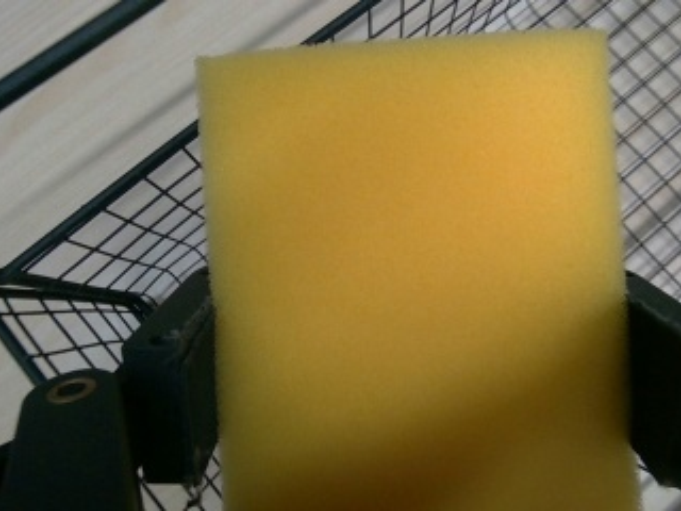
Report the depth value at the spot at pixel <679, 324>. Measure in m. 0.067 meters.
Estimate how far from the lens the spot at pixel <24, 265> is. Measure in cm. 12.0 centimeters.
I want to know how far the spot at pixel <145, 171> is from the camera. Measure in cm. 12.3 centimeters.
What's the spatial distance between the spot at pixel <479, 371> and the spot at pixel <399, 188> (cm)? 3.2 centimeters.
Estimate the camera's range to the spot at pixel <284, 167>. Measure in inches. 2.9 inches.
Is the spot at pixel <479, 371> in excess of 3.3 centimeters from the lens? Yes.
